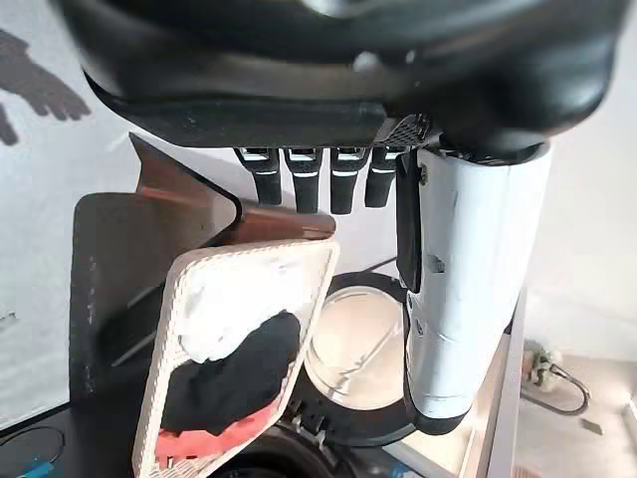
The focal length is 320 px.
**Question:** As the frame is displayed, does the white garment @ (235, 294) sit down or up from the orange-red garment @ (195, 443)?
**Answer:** up

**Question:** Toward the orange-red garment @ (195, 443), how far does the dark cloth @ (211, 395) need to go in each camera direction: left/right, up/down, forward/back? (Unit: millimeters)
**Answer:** left 31mm, down 82mm, forward 21mm

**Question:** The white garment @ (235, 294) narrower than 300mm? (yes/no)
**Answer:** yes

